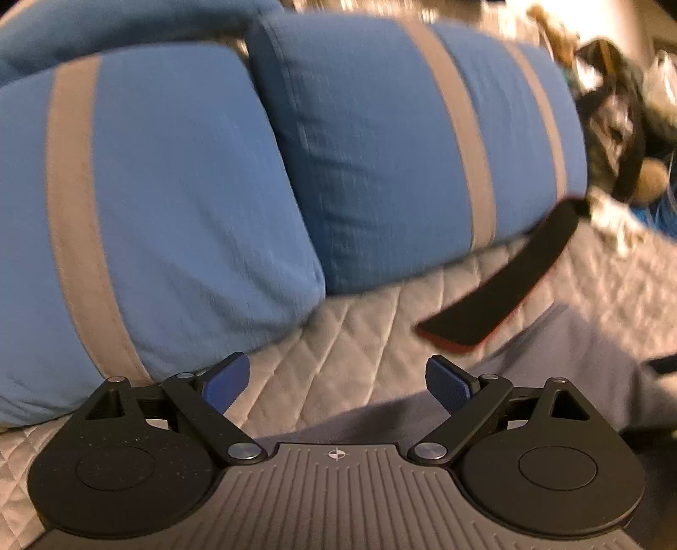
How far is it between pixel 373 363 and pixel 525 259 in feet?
0.75

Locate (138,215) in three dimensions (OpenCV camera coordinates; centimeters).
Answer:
(-14.4, -5.1, 19.5)

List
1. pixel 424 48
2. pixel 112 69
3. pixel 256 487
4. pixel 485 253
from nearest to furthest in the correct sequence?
pixel 256 487
pixel 112 69
pixel 424 48
pixel 485 253

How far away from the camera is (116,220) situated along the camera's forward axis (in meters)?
0.19

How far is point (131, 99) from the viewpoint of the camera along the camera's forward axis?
0.609 ft

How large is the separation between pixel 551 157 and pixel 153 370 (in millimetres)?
563

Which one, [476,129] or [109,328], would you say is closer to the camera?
[109,328]

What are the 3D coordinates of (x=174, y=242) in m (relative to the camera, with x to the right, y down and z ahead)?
(-0.118, -0.032, 0.209)

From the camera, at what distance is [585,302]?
0.26m

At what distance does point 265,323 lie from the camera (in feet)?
0.83

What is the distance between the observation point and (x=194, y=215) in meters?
0.21

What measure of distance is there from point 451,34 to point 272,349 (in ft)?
1.43

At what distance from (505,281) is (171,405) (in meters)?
0.31

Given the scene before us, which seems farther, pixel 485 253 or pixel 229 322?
pixel 485 253

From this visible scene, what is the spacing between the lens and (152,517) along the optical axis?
3.5cm

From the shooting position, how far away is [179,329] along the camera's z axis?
0.22 metres

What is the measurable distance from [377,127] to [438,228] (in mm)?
119

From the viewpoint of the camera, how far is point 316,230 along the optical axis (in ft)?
0.95

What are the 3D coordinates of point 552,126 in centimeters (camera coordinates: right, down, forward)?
(34.0, -24.9, 35.9)

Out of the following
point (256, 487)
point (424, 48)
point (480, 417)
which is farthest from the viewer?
point (424, 48)

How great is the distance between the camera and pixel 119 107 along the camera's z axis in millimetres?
181

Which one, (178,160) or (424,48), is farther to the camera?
(424,48)

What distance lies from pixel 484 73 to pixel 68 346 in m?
0.53
